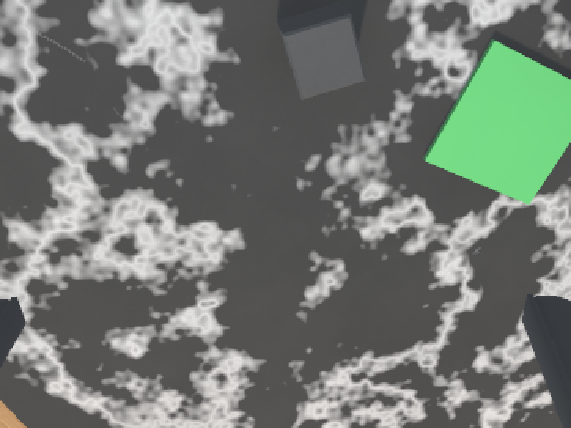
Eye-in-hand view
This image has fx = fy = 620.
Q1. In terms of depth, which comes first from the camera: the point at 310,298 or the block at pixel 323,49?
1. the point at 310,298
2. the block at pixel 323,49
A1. 2

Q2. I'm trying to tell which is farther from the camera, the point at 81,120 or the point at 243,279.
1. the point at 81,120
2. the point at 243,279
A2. 2

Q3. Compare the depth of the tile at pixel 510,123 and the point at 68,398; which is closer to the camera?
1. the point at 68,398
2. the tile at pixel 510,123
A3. 2

